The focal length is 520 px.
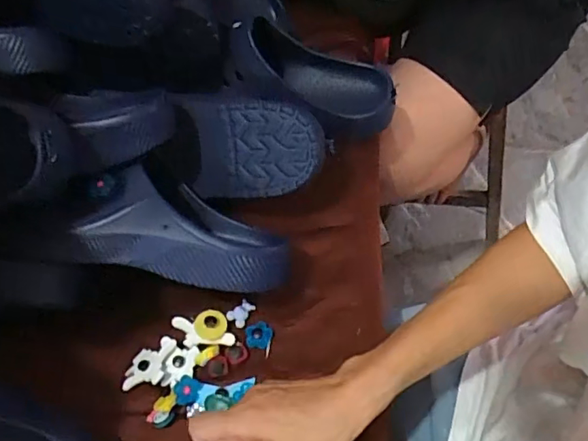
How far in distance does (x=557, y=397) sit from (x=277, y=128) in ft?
1.089

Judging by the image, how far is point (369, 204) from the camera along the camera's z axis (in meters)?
0.567

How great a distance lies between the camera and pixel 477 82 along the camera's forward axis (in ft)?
2.504

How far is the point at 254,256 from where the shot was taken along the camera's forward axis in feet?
1.424

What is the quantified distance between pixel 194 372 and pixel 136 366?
2.10 inches

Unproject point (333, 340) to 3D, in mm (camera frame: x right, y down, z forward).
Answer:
(36, 110, 479)

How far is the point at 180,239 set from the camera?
435 millimetres

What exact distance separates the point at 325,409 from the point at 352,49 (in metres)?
0.526

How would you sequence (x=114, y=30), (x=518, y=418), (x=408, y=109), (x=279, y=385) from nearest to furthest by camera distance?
(x=279, y=385) → (x=518, y=418) → (x=114, y=30) → (x=408, y=109)

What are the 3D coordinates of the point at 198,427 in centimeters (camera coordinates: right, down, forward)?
(-6.9, 15.0, 37.9)

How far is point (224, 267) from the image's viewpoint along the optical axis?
0.440m

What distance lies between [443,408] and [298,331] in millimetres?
191

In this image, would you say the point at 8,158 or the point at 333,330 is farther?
the point at 333,330

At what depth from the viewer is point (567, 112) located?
1.500 metres

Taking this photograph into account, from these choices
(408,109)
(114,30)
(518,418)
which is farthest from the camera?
(408,109)

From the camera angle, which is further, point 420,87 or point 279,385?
point 420,87

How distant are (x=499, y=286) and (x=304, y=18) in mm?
485

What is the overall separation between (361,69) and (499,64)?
0.863 ft

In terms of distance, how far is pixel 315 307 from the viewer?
0.499m

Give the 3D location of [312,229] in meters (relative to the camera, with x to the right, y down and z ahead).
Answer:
(0.020, 0.009, 0.549)

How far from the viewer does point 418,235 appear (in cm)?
130.4

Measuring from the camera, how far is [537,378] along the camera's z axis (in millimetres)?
478

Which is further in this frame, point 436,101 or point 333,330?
point 436,101
